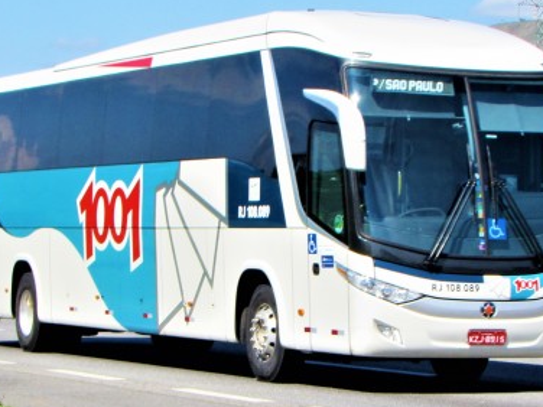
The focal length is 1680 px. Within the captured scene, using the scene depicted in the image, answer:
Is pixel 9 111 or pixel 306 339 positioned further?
pixel 9 111

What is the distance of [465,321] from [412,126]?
1.93m

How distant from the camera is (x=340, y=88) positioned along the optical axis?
52.9 feet

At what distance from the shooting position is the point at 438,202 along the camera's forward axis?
51.9 ft

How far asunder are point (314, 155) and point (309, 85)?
2.32 ft

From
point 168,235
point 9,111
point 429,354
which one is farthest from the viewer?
point 9,111

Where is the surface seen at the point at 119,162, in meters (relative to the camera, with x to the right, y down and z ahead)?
(-1.91, -0.52, 21.16)

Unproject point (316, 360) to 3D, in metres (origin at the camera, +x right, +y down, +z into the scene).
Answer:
(0.57, 1.97, 21.15)

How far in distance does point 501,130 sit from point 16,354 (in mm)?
9363

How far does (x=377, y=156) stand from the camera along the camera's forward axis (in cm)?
1587

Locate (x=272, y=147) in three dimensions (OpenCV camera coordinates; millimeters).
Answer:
(8, -571, 17307)

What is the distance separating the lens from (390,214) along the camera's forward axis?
51.7 feet

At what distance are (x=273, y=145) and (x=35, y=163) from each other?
7135 millimetres

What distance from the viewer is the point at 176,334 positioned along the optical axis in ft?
65.0

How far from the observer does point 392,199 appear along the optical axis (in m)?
15.8

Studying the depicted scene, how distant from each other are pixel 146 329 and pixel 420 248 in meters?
5.86

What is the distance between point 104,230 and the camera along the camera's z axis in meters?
21.6

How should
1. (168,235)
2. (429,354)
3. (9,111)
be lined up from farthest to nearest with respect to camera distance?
1. (9,111)
2. (168,235)
3. (429,354)

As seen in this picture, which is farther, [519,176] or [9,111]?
[9,111]

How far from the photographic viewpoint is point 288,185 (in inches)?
668

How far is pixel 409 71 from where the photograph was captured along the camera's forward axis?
53.2 ft

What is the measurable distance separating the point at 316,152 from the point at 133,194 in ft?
15.8

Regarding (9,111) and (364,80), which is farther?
(9,111)
